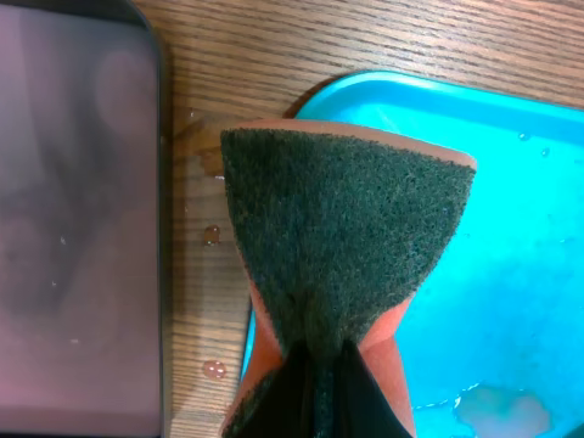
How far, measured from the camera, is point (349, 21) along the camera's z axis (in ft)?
0.620

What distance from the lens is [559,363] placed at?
246 mm

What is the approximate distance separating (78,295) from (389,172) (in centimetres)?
21.6

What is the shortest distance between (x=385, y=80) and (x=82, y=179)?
0.162 m

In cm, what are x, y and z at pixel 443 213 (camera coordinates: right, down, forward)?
(3.5, -0.1, 8.8)

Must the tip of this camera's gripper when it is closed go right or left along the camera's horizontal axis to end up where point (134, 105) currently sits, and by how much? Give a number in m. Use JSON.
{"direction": "left", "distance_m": 0.085}

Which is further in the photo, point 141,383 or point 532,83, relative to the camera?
point 141,383

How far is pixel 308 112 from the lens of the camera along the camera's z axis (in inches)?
7.36

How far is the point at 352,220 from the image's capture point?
8.5 cm

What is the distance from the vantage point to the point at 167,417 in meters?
0.263

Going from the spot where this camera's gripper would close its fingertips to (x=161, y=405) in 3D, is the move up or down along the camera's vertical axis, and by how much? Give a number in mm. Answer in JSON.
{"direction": "down", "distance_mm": 86}

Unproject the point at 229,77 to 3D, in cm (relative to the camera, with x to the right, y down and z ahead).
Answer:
(-3.1, -7.0, 19.9)

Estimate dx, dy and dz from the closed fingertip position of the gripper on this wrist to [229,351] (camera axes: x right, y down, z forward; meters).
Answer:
(-0.046, 0.049, 0.157)

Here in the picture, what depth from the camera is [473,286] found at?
0.230 meters

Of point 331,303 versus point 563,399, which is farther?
point 563,399

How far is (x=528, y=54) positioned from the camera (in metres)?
0.190

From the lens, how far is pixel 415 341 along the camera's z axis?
243 millimetres

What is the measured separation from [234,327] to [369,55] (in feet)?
0.569

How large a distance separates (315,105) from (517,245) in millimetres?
143

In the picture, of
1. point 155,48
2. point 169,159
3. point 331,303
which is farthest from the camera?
point 169,159

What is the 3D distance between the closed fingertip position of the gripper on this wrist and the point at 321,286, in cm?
2.1

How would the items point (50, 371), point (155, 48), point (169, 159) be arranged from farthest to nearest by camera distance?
point (50, 371) → point (169, 159) → point (155, 48)

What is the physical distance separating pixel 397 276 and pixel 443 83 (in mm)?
134

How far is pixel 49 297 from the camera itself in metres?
0.238

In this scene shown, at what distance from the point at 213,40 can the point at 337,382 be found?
6.87 inches

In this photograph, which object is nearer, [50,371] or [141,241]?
[141,241]

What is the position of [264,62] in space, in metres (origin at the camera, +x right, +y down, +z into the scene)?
(-0.013, -0.077, 0.196)
